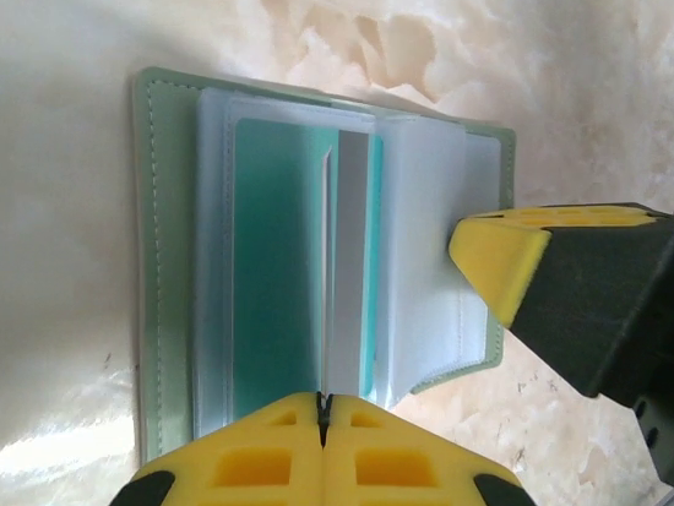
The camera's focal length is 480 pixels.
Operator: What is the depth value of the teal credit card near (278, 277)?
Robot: 13.2 centimetres
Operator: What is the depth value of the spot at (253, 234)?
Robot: 12.5 centimetres
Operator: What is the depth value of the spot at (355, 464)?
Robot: 6.8 centimetres
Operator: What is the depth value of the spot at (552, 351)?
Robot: 15.7 centimetres
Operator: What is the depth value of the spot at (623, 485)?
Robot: 37.6 centimetres
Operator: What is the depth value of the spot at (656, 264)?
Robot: 13.9 centimetres
